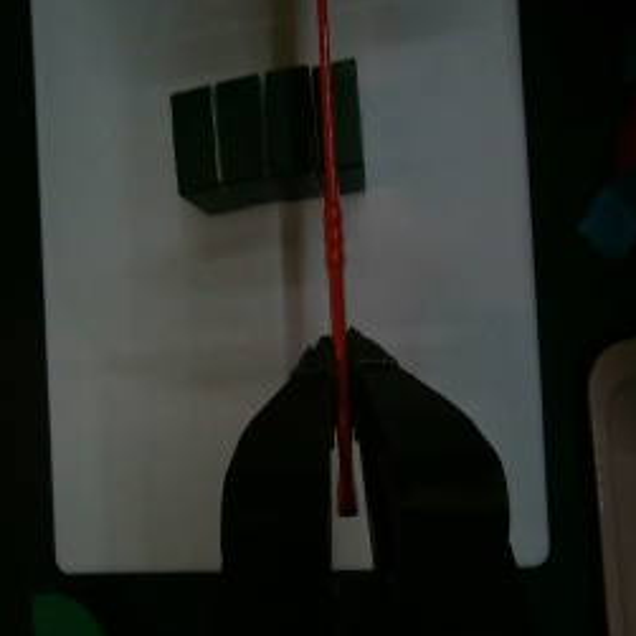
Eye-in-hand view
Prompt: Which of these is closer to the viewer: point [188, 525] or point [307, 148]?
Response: Point [307, 148].

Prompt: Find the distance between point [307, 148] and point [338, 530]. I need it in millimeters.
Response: 146 mm.

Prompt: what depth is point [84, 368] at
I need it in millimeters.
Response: 229 mm.

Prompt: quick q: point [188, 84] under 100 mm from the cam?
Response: No.

